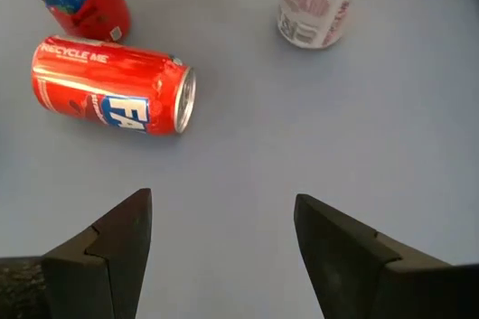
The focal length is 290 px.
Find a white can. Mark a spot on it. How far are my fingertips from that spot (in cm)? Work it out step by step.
Where the fingertips would meet: pixel (226, 207), depth ≈ 10.9 cm
White can: pixel (314, 20), depth ≈ 24.8 cm
Ahead = object depth - fingertip depth = 24.8 - 10.9 = 13.9 cm
Right of the fingertips ≈ 8.9 cm
Down from the fingertips ≈ -13.6 cm
Total distance = √(ahead² + right² + down²) = √(13.9² + 8.9² + (-13.6)²) = 21.4 cm
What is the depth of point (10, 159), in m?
0.28
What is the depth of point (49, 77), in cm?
22.3
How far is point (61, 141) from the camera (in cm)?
27.8
